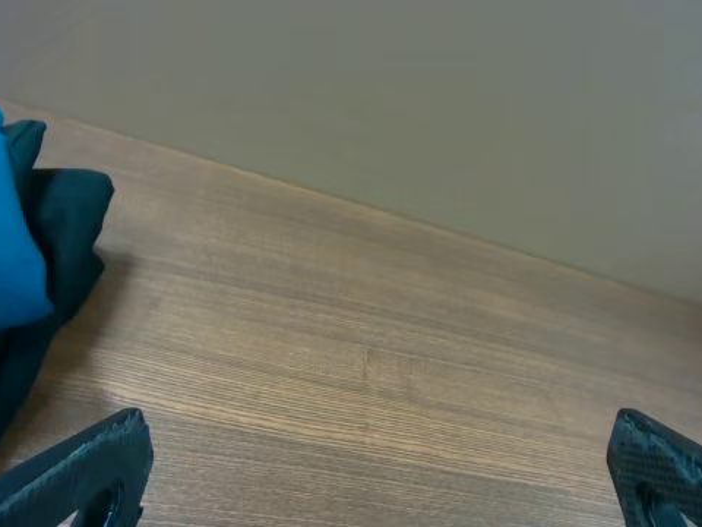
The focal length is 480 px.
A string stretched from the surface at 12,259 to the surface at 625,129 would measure 61.5 cm.
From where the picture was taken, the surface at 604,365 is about 47.6 cm away.
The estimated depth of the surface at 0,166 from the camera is 25.0 cm.
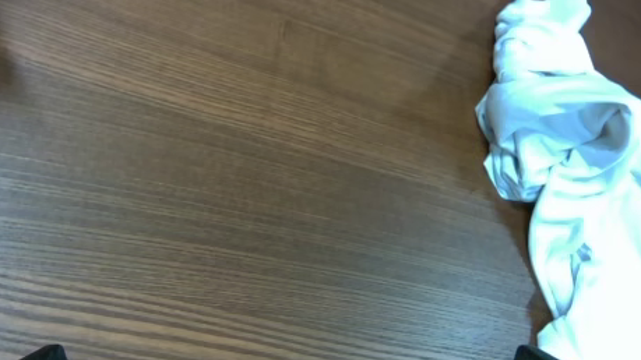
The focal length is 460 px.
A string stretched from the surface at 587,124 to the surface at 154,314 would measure 36.0 cm.
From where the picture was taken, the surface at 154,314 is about 25.3 cm away.
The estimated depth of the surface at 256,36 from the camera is 33.7 cm.
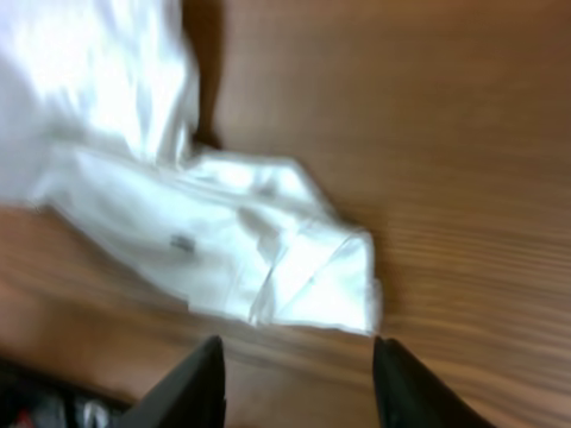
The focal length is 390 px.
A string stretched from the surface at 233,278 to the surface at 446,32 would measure 22.8 cm.
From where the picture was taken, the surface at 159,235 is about 33.5 cm away.
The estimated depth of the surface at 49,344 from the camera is 43.1 cm.
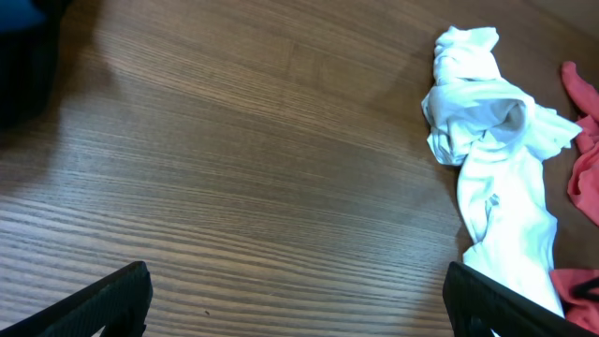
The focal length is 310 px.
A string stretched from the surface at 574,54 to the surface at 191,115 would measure 70.5 cm.
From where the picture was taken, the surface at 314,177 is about 31.5 cm away.
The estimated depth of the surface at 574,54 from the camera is 57.0 cm.
